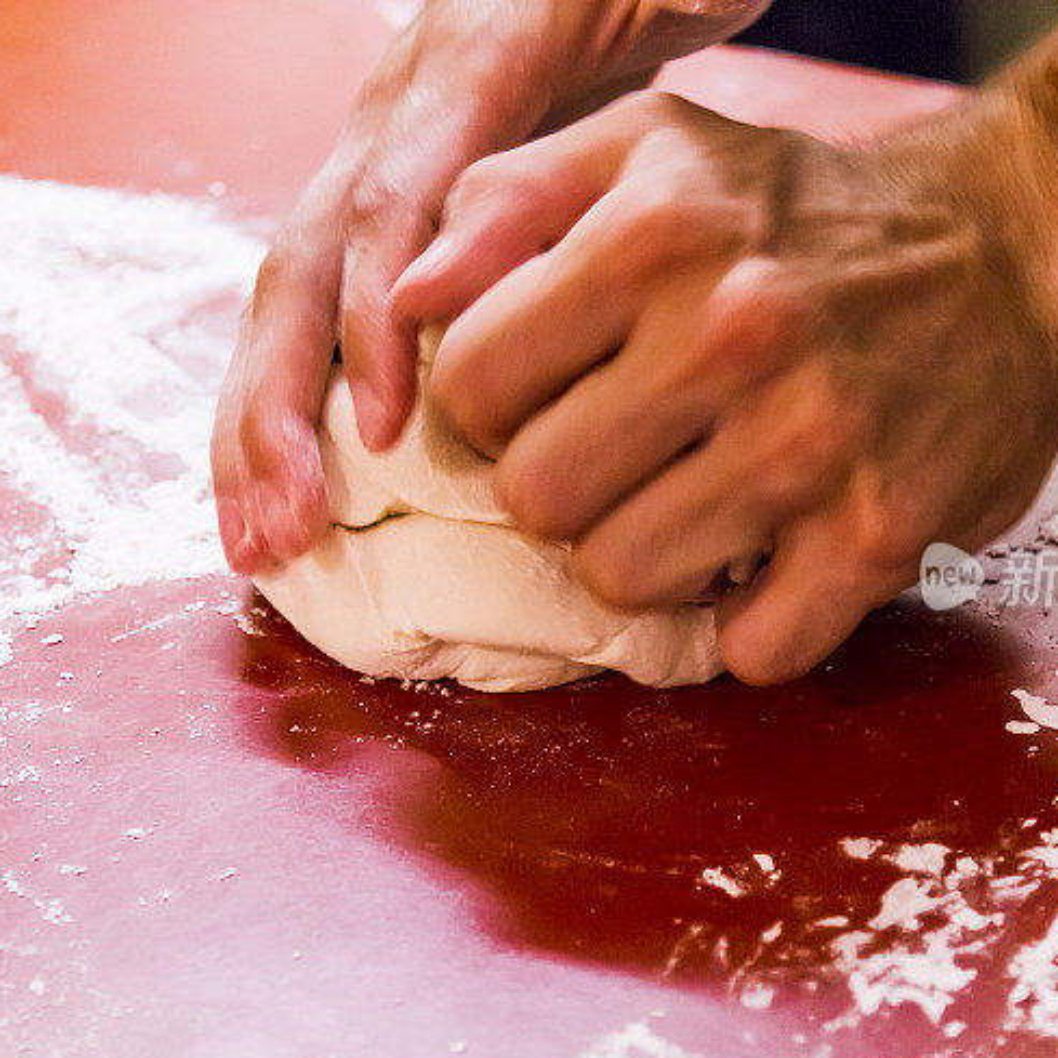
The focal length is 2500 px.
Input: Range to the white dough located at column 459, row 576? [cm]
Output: It's 58.5 cm away.
